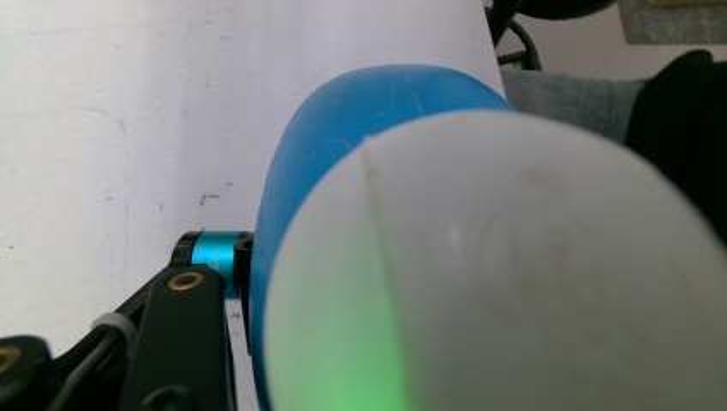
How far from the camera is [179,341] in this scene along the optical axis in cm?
6.2

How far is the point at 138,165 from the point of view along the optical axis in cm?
27.9

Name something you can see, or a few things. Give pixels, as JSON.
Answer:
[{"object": "blue bottle", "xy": [343, 146]}, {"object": "white cap", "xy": [506, 274]}]

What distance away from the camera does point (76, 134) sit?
11.12 inches

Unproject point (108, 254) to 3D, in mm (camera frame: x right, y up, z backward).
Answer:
(-182, -35, -263)

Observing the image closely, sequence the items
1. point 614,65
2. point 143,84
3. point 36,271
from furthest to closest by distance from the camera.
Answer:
point 614,65
point 143,84
point 36,271

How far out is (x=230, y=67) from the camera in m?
0.299

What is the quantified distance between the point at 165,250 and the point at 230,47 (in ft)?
0.559

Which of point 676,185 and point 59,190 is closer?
point 59,190

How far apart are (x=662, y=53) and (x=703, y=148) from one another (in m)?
1.053

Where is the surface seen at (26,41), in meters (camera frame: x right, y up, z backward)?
(-0.272, 0.132, -0.298)

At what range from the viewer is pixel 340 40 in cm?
30.9

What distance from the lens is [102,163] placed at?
0.278 m

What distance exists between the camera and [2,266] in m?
0.259

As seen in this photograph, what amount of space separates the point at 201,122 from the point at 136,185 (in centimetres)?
6.7

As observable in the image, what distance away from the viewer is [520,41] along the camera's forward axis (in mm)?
989

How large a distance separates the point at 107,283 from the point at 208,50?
0.194m

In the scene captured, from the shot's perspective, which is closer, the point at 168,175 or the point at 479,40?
the point at 168,175
